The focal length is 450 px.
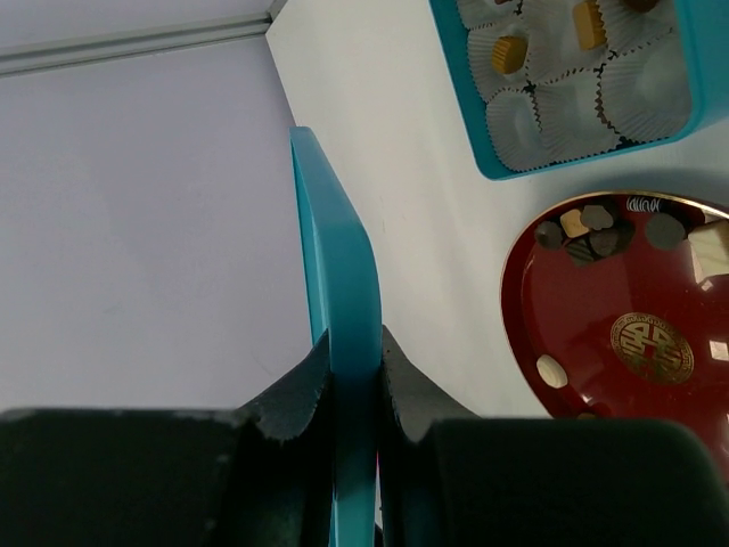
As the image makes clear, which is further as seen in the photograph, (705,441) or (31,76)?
(31,76)

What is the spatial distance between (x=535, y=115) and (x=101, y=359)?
0.727 meters

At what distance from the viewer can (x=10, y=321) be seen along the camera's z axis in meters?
0.659

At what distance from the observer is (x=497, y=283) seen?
1.739 feet

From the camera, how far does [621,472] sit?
31 mm

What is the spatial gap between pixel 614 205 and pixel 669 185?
0.039 m

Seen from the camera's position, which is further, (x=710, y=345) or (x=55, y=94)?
(x=55, y=94)

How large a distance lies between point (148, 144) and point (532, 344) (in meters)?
0.667

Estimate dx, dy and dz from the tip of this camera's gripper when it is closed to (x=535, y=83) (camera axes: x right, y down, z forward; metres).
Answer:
(0.138, -0.169, 0.205)

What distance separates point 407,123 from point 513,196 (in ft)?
0.581

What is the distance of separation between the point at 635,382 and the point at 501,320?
16.6cm

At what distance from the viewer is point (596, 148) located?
334 mm

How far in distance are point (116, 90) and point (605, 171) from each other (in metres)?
0.722

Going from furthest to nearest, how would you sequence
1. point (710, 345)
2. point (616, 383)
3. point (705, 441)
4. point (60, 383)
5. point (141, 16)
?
1. point (60, 383)
2. point (141, 16)
3. point (616, 383)
4. point (705, 441)
5. point (710, 345)

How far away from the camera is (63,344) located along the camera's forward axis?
69.4 cm

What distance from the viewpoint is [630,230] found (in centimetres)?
35.7

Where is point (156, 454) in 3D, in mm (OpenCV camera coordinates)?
(-15, 13, 32)

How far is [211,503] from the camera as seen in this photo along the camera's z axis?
1.23 inches

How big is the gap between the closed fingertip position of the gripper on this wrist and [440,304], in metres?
0.519

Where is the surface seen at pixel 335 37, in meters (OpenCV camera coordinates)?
(-0.043, -0.328, 0.616)

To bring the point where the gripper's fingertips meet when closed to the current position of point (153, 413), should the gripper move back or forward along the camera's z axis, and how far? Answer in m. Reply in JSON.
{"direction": "back", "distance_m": 0.115}

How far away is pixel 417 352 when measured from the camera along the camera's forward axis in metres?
0.777

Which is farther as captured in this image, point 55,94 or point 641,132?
point 55,94

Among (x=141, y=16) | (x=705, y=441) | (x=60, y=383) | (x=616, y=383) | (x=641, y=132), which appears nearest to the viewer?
(x=641, y=132)

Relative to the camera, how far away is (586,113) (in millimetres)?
338

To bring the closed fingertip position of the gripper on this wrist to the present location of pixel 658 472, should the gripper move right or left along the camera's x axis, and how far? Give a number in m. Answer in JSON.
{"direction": "right", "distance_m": 0.024}

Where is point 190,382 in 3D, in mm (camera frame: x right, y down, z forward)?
(-313, 195, 793)
